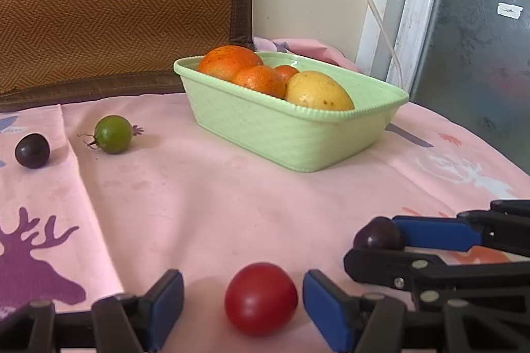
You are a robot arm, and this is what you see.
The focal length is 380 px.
Q1. Reading the photo row by row from the bottom, which of the green fruit at [113, 130] or the red tomato at [261, 296] would you reach first?
A1. the red tomato

Q2. Sweeping the green fruit at [113, 130] closer to the red tomato at [261, 296]: fingers go on which side of the green fruit at [113, 130], left or right, in the camera view?
A2. left

Q3. Which way, left or right in the image, would the green fruit at [113, 130] be shoved if the yellow fruit at [306, 88] were pushed straight into it?
A3. left

Q4. If someone said the red tomato at [261, 296] is nearer the camera than the green fruit at [113, 130], would they be wrong or right?
A4. right

